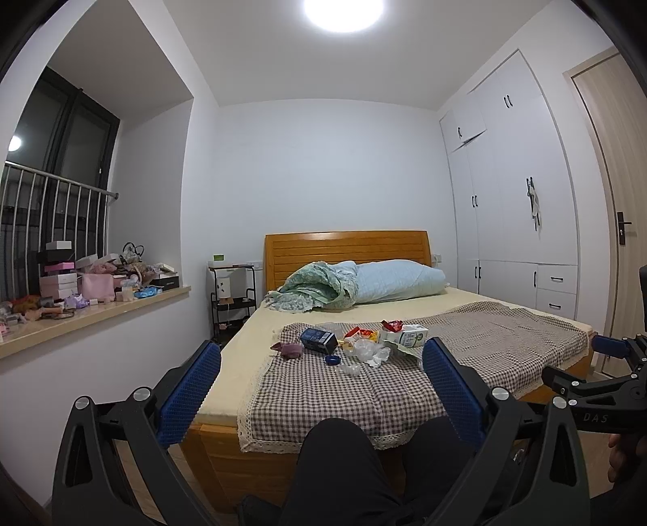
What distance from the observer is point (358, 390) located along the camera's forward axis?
602 mm

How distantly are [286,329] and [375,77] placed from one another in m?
2.674

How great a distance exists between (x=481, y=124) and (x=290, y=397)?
2788mm

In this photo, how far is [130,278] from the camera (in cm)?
132.2

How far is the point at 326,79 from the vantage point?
7.002ft

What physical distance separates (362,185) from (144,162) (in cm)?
221.3

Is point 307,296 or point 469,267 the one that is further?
point 469,267

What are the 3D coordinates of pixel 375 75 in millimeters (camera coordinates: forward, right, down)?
(2028, 595, -2117)

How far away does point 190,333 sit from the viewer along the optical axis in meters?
1.775

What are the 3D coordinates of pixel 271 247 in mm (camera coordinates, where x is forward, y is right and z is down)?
(2446, -495, -238)

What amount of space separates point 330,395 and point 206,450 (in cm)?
36.0

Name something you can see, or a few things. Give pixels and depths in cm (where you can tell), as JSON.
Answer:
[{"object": "box", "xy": [318, 340], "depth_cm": 86.5}, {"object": "cluttered window ledge", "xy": [93, 312]}]

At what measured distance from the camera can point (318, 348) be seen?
87.7cm

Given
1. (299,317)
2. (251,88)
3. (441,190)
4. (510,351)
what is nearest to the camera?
(510,351)

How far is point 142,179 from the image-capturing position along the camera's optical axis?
164.9cm

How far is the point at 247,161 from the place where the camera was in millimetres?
2473

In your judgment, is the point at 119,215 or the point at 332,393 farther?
the point at 119,215

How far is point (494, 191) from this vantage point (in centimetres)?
186.8
